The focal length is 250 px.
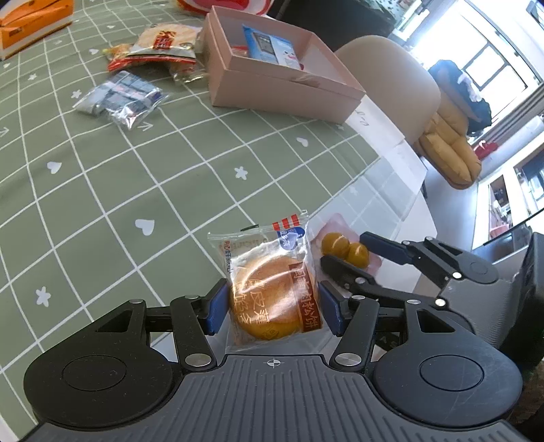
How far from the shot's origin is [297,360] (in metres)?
0.061

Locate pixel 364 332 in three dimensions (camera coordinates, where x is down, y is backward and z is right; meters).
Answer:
(0.035, -0.073, 0.030)

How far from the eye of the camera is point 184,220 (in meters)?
0.191

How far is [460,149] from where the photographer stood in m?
1.639

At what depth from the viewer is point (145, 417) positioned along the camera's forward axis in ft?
0.123

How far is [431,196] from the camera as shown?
6.978ft

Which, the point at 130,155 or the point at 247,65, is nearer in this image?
the point at 130,155

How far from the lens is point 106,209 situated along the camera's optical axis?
0.165m

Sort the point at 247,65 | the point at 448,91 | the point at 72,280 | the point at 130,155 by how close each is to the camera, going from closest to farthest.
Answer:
the point at 72,280 < the point at 130,155 < the point at 247,65 < the point at 448,91

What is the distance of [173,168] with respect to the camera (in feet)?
0.676

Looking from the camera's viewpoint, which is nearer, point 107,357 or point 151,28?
point 107,357

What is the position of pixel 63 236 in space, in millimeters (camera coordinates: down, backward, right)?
(9, -141, -155)

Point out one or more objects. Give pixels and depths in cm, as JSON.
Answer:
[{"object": "round golden cake", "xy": [269, 299], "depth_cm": 13.5}]

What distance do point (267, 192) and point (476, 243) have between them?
2847 millimetres

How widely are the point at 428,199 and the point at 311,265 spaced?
241.3 centimetres

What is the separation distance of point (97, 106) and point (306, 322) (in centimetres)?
26.4

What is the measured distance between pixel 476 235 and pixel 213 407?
3.143 meters

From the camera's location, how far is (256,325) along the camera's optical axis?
129 millimetres
